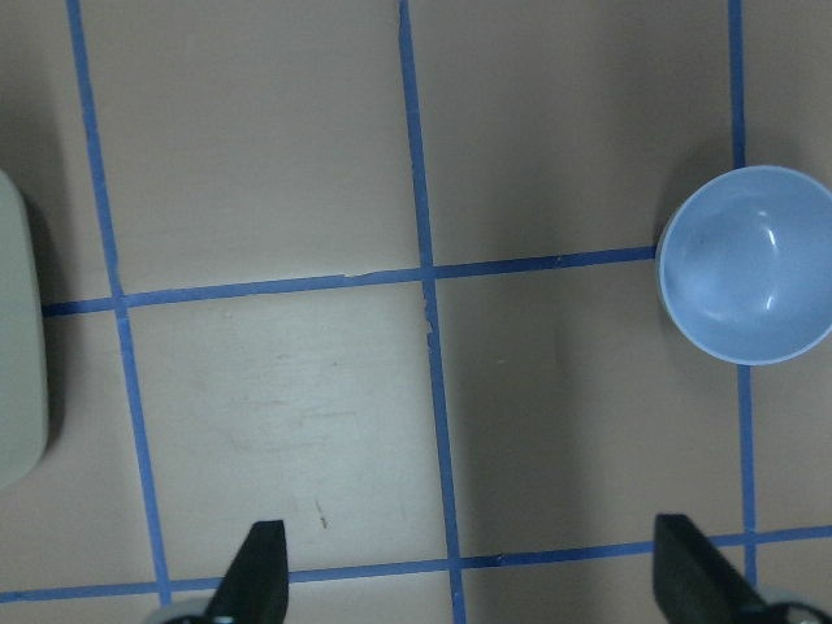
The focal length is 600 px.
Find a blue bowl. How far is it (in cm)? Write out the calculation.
Location: (744, 256)
Endpoints: (744, 168), (744, 363)
Span in pixels = 363 - 168 = 195 px
Physical span: about 13.4 cm
Depth = focal length * physical span / span in pixels = 600 * 13.4 / 195 = 41.2 cm
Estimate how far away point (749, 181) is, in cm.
41.6
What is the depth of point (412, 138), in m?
0.45
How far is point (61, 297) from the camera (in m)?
0.47
